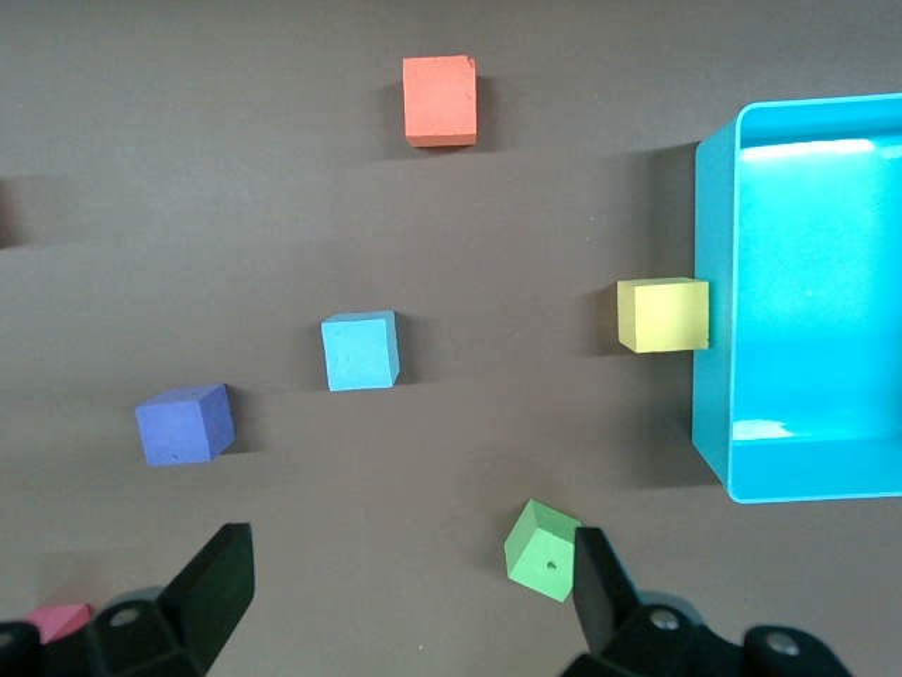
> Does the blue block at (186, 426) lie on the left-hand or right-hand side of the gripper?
Left.
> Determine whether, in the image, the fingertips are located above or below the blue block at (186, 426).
Below.
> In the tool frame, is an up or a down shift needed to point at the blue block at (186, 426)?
Down.
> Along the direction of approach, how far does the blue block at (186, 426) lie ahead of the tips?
33.9 cm.
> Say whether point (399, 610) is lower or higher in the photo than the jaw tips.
Lower.
